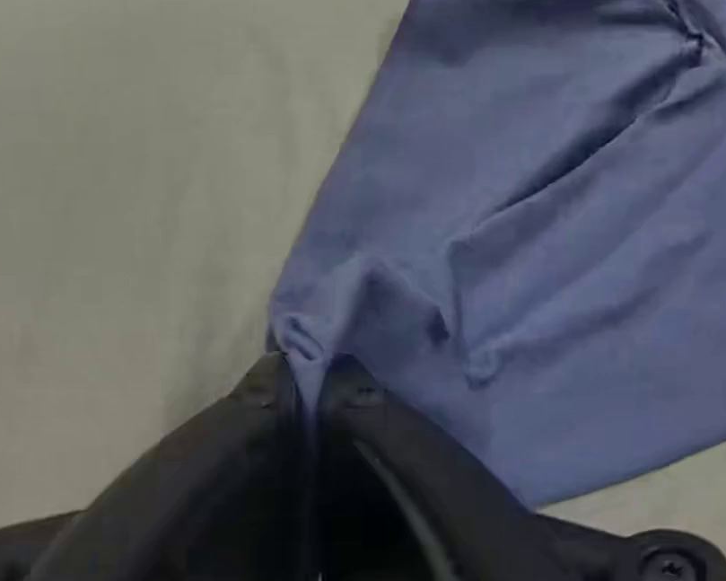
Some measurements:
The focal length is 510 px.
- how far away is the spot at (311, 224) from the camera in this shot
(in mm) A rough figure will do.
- approx. 227 millimeters
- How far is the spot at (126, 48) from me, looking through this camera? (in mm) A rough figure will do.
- approx. 274 millimeters
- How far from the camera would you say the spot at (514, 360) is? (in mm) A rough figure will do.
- approx. 187 millimeters
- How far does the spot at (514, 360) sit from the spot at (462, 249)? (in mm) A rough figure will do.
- approx. 49 millimeters
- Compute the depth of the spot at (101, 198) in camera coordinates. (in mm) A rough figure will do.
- approx. 225 millimeters
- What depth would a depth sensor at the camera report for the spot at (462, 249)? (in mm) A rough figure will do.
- approx. 204 millimeters
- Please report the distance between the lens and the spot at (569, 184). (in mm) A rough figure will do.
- approx. 217 millimeters
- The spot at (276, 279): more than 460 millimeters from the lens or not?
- no
